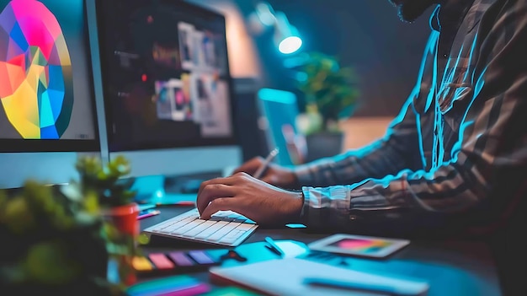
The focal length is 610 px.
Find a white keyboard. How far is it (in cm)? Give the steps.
Position in the image: (206, 228)
Edges: (143, 230), (257, 227)
Apparent size = √((257 − 143)² + (230 − 227)²) = 114 px
True size ≈ 18.1 cm
Distance = focal length × true size / apparent size = 610 × 18.1 / 114 = 96.9 cm
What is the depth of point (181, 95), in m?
1.467
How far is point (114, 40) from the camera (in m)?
1.282
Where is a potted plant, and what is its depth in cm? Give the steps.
Position in the image: (111, 208)
Edges: (96, 158), (133, 281)
Apparent size = √((133 − 96)² + (281 − 158)²) = 128 px
True size ≈ 15.7 cm
Distance = focal length × true size / apparent size = 610 × 15.7 / 128 = 74.8 cm
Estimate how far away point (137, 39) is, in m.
1.341
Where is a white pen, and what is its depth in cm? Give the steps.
Position in the image: (266, 163)
Edges: (255, 177), (277, 148)
Apparent size = √((277 − 255)² + (177 − 148)²) = 36 px
True size ≈ 8.4 cm
Distance = focal length × true size / apparent size = 610 × 8.4 / 36 = 142.3 cm
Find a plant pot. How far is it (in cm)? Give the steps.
Position in the image: (323, 145)
Edges: (307, 150), (343, 138)
Apparent size = √((343 − 307)² + (150 − 138)²) = 38 px
True size ≈ 12.5 cm
Distance = focal length × true size / apparent size = 610 × 12.5 / 38 = 200.7 cm
